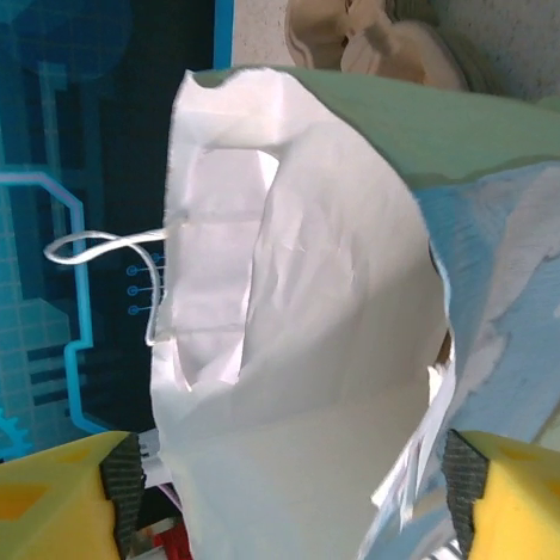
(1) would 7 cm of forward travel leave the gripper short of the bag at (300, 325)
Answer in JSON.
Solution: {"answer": true}
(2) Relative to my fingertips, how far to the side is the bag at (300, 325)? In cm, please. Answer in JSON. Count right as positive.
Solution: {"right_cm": 0.7}
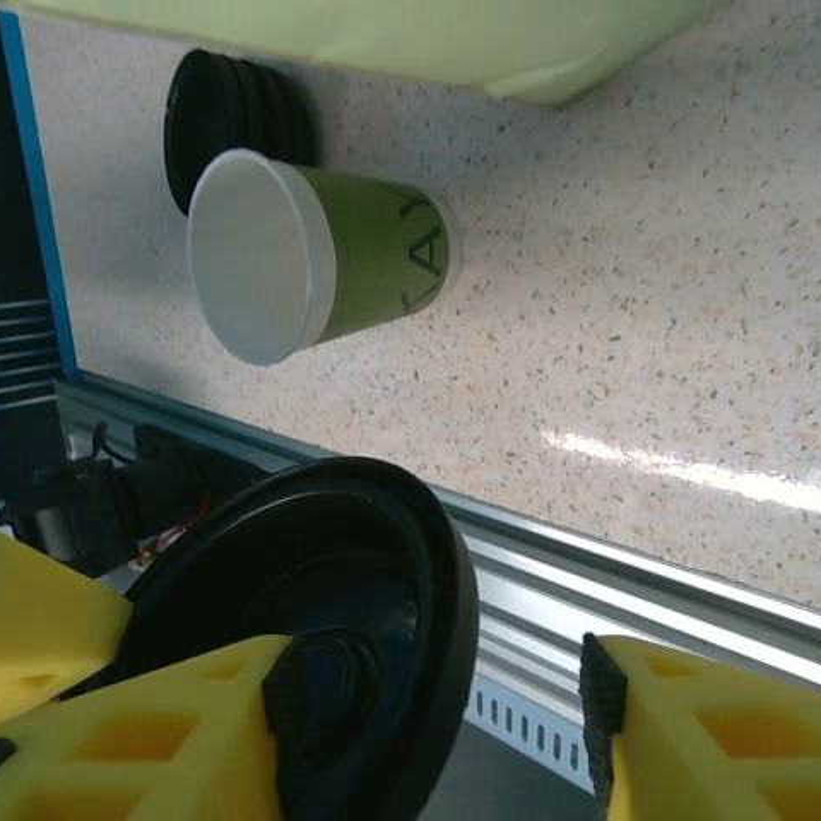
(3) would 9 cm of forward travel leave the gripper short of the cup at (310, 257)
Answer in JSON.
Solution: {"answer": true}
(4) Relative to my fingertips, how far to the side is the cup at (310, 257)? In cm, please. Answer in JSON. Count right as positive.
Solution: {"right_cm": -4.8}
